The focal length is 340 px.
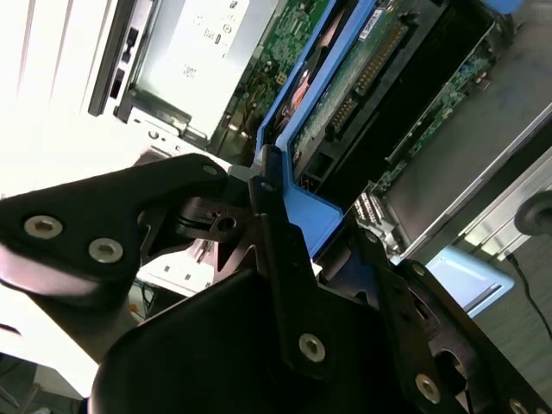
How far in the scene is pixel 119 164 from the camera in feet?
1.652

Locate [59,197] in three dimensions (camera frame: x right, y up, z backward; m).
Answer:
(-0.047, 0.002, -0.074)

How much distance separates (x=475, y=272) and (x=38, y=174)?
70.8cm

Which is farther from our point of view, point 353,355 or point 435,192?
point 435,192

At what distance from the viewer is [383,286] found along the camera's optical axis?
9.4cm

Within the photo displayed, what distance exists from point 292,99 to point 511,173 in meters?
0.229

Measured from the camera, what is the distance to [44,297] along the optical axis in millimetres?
65

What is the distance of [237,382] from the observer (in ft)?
0.200

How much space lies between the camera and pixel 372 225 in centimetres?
38.8

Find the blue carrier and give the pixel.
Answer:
[302,211]

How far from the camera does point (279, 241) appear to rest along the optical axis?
0.294 ft

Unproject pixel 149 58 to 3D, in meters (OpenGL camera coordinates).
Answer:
(-0.101, 0.118, -0.273)

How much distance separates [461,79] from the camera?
16.09 inches

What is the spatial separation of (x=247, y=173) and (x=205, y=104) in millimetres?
186

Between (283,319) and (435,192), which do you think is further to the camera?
(435,192)

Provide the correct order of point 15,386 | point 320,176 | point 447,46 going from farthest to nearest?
point 15,386 → point 320,176 → point 447,46

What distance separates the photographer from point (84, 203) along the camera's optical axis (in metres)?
0.076

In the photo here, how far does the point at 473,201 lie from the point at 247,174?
0.912ft
